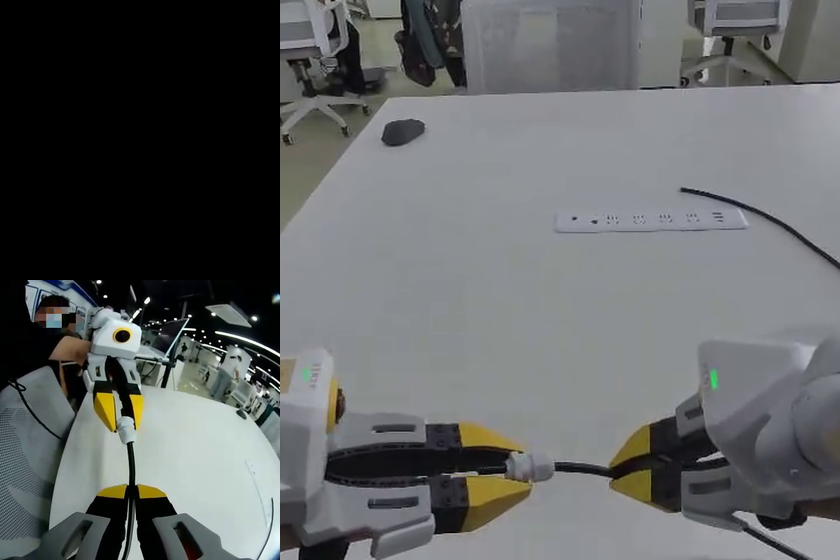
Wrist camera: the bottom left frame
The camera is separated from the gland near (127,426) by 0.136 m.
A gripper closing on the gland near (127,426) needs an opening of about 0.019 m.
